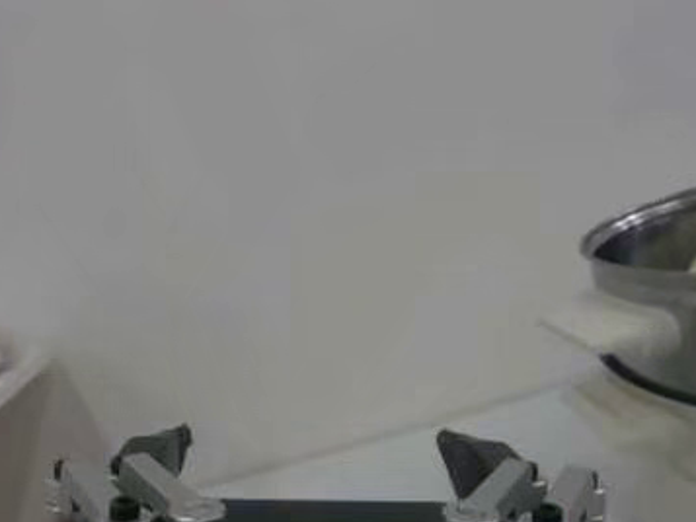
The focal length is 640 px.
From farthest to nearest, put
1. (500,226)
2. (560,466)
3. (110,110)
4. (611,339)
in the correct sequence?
(500,226)
(110,110)
(560,466)
(611,339)

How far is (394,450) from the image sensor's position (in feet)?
2.294

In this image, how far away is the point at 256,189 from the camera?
0.682 m

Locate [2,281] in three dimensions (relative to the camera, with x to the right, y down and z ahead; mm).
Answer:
(-374, 22, 663)

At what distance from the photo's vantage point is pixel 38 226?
25.96 inches

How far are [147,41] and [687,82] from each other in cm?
57.0

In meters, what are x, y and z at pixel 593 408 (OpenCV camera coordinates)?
(0.151, 0.091, 0.406)

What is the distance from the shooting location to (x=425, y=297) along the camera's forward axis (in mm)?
723

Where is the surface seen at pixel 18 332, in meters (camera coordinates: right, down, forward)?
(-0.363, 0.078, 0.673)

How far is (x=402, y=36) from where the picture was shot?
0.676 meters

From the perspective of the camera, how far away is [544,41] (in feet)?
2.276

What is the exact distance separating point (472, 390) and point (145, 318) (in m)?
0.380

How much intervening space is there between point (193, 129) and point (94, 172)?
0.376ft

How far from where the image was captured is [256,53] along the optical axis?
26.03 inches

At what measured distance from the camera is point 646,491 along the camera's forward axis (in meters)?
0.440

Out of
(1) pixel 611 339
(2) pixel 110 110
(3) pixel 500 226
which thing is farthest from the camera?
(3) pixel 500 226

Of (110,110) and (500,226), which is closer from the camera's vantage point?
(110,110)

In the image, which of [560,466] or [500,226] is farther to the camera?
[500,226]

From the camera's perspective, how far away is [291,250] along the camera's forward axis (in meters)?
0.697

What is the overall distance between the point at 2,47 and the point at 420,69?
1.407 ft

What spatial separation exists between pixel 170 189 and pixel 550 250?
1.381ft

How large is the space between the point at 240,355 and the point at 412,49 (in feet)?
1.229
